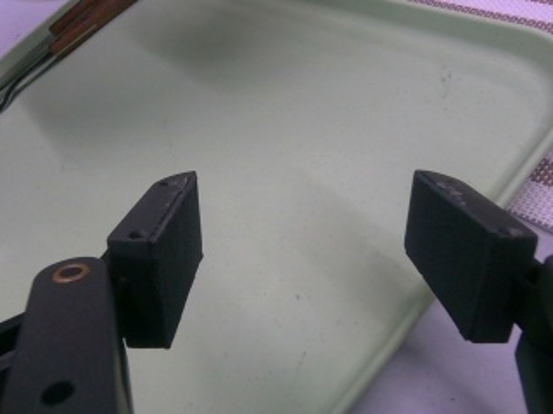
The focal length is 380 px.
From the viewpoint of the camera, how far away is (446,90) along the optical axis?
0.534ft

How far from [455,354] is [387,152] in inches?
3.19

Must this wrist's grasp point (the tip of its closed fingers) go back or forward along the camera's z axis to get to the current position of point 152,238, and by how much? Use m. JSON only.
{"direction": "back", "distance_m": 0.039}

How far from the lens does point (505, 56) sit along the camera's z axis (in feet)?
0.52

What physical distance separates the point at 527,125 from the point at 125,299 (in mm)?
152

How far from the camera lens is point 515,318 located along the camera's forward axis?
0.07 meters

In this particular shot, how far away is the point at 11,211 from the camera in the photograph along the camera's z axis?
22.5 centimetres

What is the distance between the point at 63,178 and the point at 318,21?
177 mm

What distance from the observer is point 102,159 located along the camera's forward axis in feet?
0.72

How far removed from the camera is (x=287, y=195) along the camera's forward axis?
0.16 metres

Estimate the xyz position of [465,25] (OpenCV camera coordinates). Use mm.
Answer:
(85, -82, 168)

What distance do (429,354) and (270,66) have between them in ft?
0.54

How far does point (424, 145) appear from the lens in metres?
0.15

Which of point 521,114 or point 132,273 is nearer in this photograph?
point 132,273

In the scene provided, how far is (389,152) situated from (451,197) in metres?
0.07

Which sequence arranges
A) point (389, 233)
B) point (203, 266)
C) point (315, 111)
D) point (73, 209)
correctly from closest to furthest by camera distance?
point (389, 233), point (203, 266), point (315, 111), point (73, 209)

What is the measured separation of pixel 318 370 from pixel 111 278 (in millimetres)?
79

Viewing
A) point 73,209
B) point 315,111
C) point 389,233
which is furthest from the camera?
point 73,209

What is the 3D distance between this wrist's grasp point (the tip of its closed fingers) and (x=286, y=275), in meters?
0.04

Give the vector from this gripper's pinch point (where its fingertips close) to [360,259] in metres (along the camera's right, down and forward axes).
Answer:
(0.022, 0.013, 0.026)

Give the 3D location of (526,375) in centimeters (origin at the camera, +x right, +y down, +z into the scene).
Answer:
(4.7, 3.2, 7.0)

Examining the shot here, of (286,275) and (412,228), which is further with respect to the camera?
(286,275)

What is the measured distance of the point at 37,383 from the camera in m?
0.05

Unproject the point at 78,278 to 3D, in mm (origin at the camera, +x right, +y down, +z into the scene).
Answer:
(-37, 13, 70)

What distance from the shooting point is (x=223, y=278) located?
0.15 meters

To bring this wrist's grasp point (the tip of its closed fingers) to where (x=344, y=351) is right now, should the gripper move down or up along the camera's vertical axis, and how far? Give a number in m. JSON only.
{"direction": "down", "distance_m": 0.041}

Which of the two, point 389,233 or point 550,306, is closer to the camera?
point 550,306
